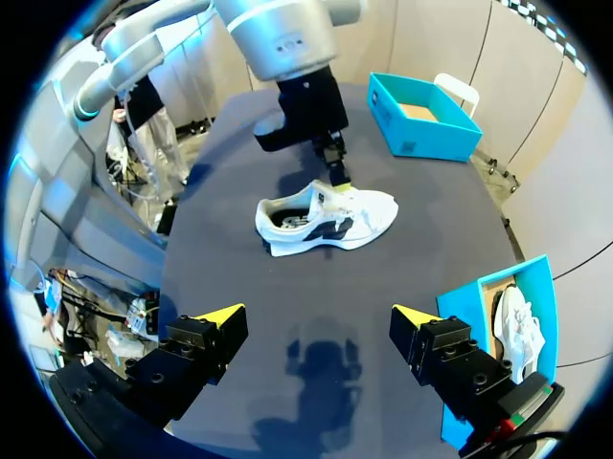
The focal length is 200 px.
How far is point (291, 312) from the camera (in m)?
0.365
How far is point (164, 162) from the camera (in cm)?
123.4
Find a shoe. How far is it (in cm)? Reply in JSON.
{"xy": [326, 220], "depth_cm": 34.7}
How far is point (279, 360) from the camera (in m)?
0.323
